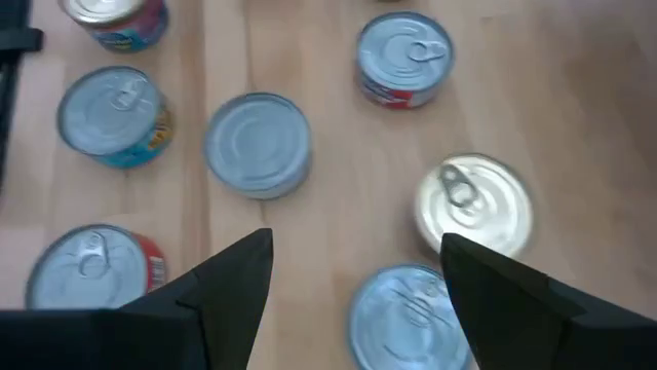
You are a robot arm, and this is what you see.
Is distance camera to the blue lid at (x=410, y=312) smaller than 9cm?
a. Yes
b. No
b.
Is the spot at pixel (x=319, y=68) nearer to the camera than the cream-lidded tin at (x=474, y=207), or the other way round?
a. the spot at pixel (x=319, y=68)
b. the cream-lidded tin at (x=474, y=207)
b.
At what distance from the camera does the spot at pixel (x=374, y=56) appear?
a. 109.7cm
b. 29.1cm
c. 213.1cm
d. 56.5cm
b.
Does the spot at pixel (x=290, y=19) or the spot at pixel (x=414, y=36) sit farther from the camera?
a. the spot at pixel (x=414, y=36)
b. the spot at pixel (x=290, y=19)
b.
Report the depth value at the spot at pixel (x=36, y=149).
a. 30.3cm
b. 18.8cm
a.
